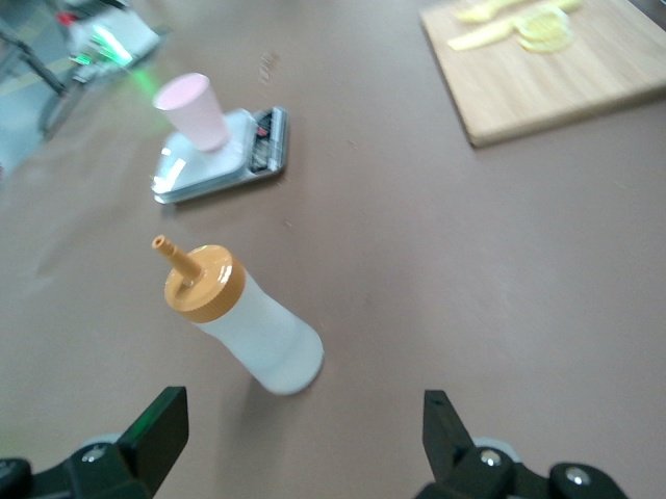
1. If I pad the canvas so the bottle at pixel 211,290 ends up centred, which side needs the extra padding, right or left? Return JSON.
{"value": "left"}
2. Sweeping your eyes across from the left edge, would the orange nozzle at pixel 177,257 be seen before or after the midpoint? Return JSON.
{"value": "before"}
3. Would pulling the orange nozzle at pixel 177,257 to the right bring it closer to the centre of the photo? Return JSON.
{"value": "yes"}
